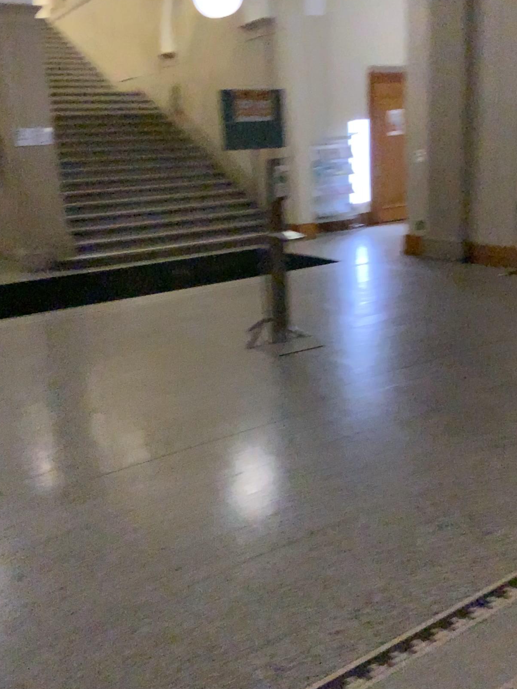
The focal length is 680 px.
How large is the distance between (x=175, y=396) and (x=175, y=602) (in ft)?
6.55

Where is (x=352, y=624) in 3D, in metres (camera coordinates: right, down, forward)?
(0.28, 0.84, 2.07)

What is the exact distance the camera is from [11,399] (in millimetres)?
4282

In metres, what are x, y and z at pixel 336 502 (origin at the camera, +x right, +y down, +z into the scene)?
(0.32, 0.64, 2.80)

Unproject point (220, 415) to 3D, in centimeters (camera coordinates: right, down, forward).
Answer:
(-21, 39, 381)

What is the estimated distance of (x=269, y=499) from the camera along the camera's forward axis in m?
2.86

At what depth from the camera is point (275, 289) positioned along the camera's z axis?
4979 mm

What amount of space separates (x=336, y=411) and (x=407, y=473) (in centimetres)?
79

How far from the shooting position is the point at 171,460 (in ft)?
10.8

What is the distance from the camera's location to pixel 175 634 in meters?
2.10

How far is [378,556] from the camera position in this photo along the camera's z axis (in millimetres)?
2405

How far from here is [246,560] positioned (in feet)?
8.02

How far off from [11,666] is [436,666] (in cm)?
121

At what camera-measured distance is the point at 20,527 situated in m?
2.79

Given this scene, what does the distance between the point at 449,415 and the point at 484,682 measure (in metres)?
1.92

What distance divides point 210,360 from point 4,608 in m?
2.66

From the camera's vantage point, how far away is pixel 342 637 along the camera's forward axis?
2020 mm
